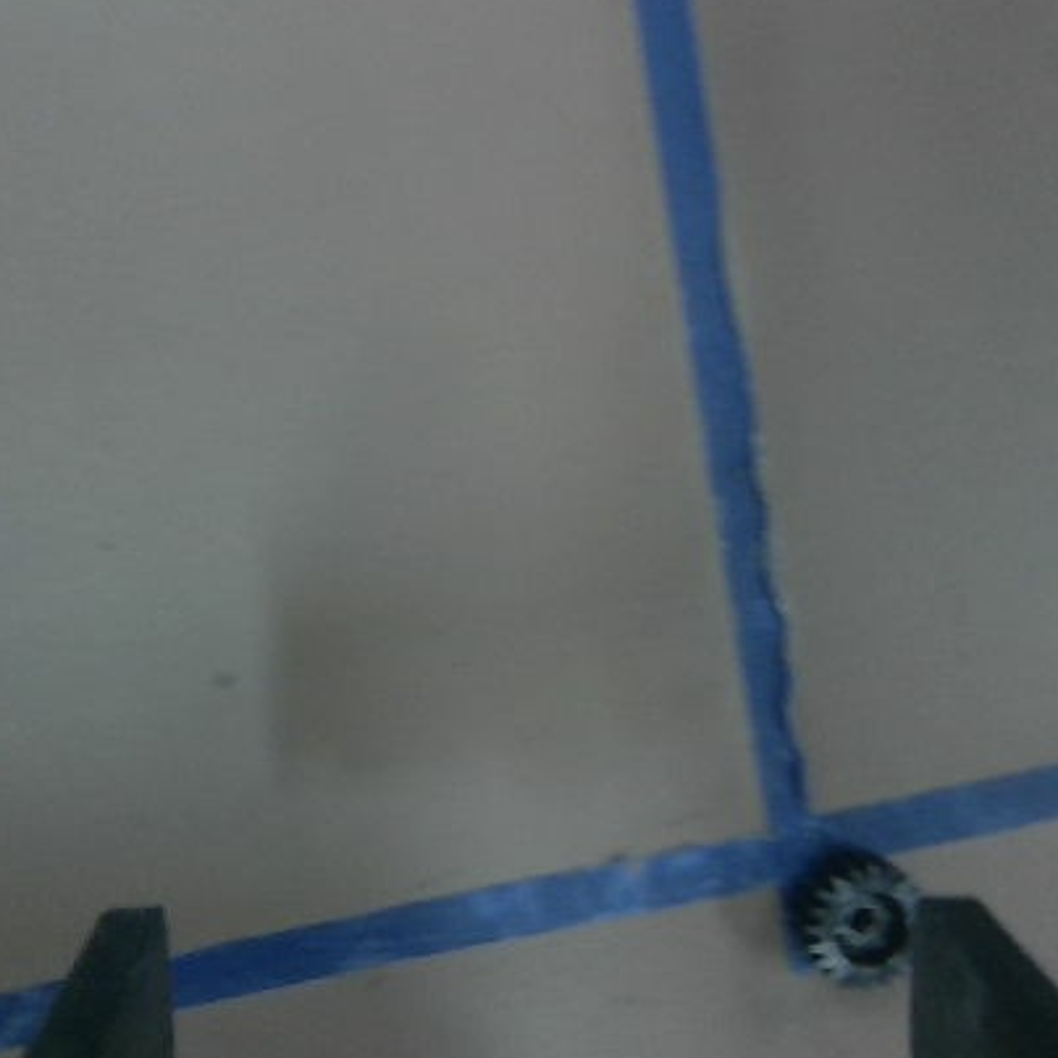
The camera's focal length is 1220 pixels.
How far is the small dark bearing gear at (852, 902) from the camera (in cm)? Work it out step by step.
Physical size ≈ 2.4 cm
Endpoints: (837, 984), (862, 852)
Size in pixels = √((862 - 837)² + (984 - 852)²) = 134 px
Depth = focal length · physical size / size in pixels = 1220 · 2.4 / 134 = 21.9 cm
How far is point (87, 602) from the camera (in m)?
0.21
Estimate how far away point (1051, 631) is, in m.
0.22
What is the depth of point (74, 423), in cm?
20.8
